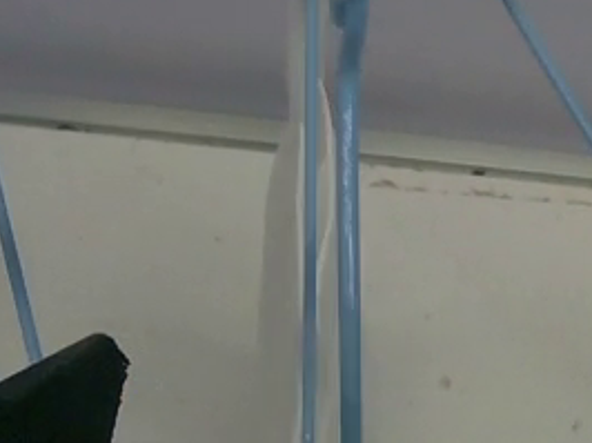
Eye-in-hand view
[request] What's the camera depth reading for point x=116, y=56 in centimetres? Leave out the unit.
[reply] 62.7
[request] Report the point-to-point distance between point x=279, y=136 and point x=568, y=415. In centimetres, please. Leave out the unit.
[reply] 28.4
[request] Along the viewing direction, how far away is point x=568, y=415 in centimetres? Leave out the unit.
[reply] 54.4
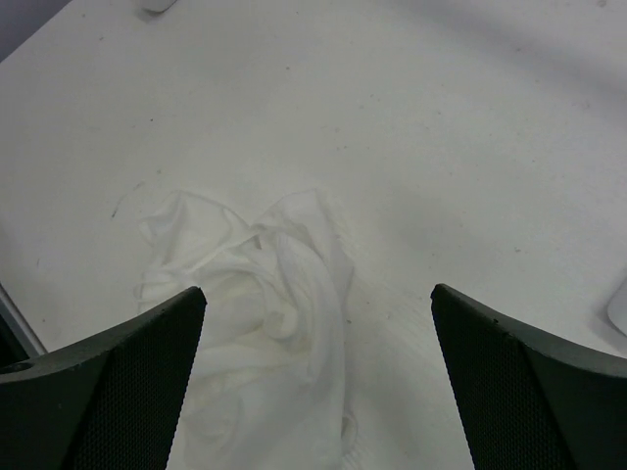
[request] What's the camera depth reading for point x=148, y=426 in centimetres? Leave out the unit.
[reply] 10.1
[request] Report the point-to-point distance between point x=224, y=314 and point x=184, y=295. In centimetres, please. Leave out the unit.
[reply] 13.8
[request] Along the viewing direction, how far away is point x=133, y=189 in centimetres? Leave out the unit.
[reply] 34.9
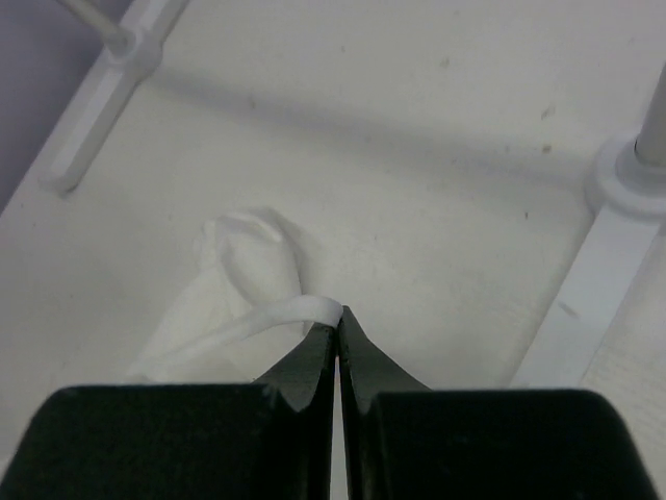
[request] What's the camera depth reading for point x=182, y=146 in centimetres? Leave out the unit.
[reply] 41.1
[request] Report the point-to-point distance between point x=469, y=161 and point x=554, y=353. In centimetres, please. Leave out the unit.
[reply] 13.7
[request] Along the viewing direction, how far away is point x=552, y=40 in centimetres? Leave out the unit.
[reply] 28.4
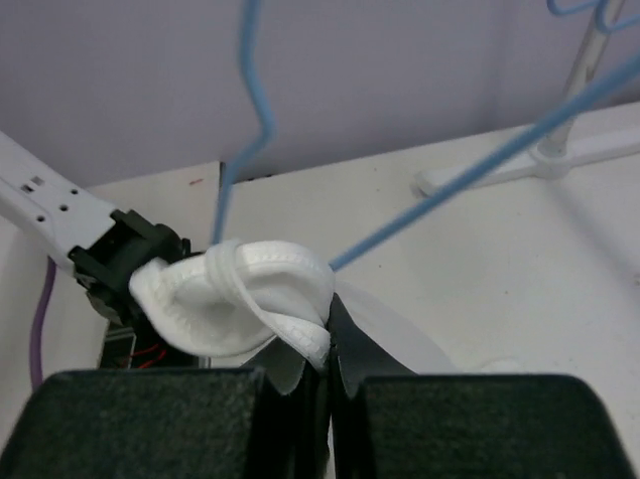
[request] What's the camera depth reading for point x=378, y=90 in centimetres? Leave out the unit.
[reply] 59.4
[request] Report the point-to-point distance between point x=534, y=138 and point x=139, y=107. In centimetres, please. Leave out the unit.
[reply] 55.4
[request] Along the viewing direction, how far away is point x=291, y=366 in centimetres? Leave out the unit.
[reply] 7.9
